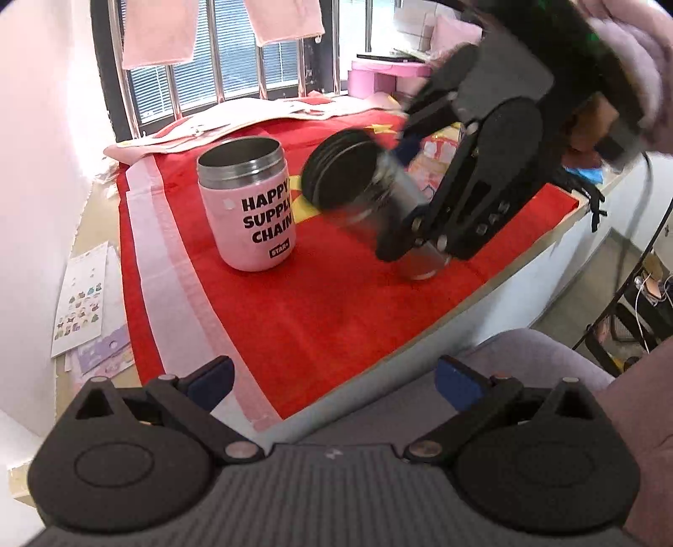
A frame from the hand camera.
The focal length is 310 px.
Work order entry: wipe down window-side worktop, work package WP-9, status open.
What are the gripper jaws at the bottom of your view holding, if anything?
Nothing, they're open and empty
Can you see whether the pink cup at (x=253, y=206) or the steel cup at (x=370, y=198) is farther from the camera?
The pink cup.
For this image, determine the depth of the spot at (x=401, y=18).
Approximately 29.9in.
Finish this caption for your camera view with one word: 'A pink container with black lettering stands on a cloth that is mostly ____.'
Red
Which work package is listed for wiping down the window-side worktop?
WP-9
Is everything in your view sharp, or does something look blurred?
The tilted clear container is blurred
